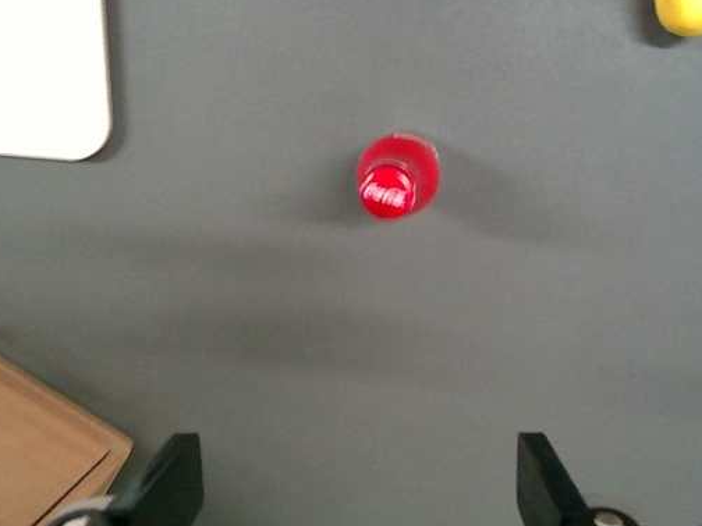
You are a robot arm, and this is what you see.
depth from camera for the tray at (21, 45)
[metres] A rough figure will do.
0.45 m

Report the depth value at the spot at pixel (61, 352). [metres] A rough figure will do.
0.52 m

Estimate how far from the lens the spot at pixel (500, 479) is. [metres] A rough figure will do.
0.50 m

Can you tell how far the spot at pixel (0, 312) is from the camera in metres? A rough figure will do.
0.52 m

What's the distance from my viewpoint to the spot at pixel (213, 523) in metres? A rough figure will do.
0.55 m

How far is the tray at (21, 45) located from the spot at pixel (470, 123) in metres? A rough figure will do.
0.37 m

